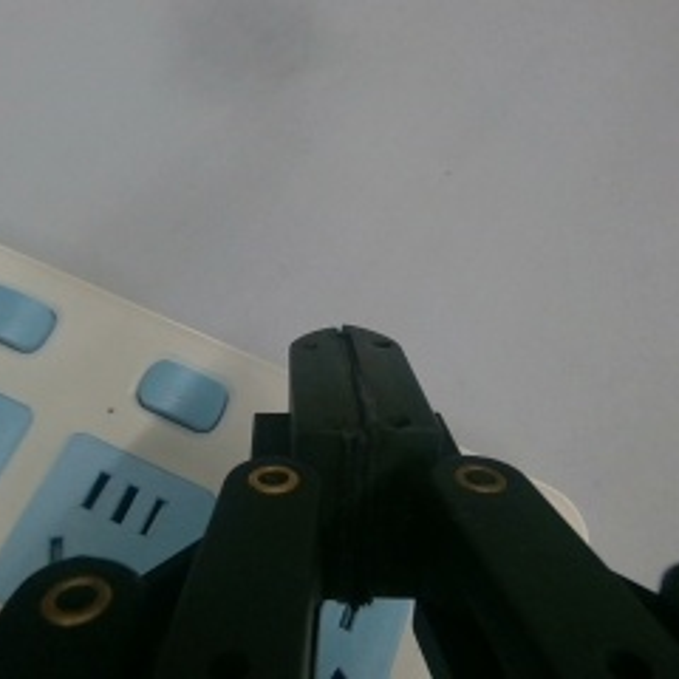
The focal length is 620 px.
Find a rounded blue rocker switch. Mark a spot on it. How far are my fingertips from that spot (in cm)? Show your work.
Where the fingertips would meet: at (335, 380), depth ≈ 11.4 cm
Rounded blue rocker switch: at (9, 312), depth ≈ 13.6 cm
Ahead = object depth − fingertip depth = 13.6 − 11.4 = 2.2 cm
Right of the fingertips ≈ -7.0 cm
Down from the fingertips ≈ -1.4 cm
Total distance = √(ahead² + right² + down²) = √(2.2² + (-7.0)² + (-1.4)²) = 7.5 cm
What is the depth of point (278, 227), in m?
0.187
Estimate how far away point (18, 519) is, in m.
0.120
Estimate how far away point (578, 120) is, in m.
0.216
